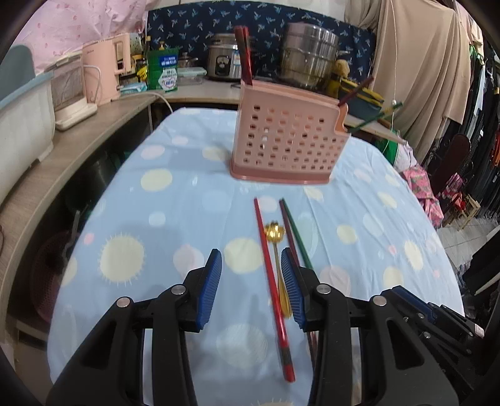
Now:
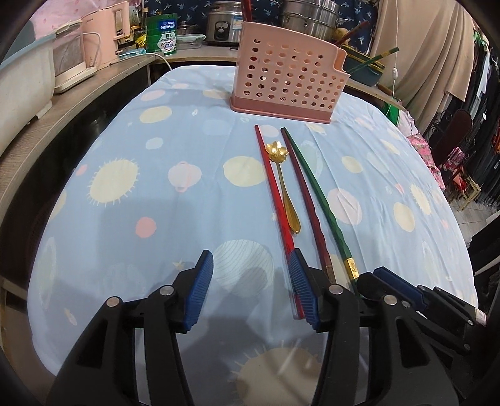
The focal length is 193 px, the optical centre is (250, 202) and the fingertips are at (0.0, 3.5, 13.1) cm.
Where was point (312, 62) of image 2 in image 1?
[313, 127]
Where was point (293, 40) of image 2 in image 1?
[293, 105]
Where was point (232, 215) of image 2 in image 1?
[232, 302]
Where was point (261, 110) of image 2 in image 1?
[260, 176]
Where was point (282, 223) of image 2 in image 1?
[276, 309]
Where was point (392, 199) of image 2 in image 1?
[383, 264]
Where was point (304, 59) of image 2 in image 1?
[304, 125]
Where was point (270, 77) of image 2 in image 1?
[270, 145]
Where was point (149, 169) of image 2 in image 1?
[154, 250]
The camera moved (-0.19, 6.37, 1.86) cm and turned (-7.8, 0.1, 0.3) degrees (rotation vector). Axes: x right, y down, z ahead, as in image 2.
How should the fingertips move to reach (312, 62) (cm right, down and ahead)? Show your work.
In image 1: (313, 127)
Lens distortion: too large to triangulate
Estimated depth ~ 21.4 cm
Right of the camera ~ 9.0 cm
Down from the camera ~ -20.4 cm
Offset = (right, down, depth) - fingertips = (9.0, -20.4, 21.4) - (0.0, 3.5, 13.1) = (9.0, -23.9, 8.3) cm
Between the fingers? no
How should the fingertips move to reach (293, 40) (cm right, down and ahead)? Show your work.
In image 1: (293, 105)
Lens distortion: too large to triangulate
Estimated depth ~ 18.5 cm
Right of the camera ~ 5.8 cm
Down from the camera ~ -21.9 cm
Offset = (right, down, depth) - fingertips = (5.8, -21.9, 18.5) - (0.0, 3.5, 13.1) = (5.8, -25.4, 5.4) cm
Between the fingers? no
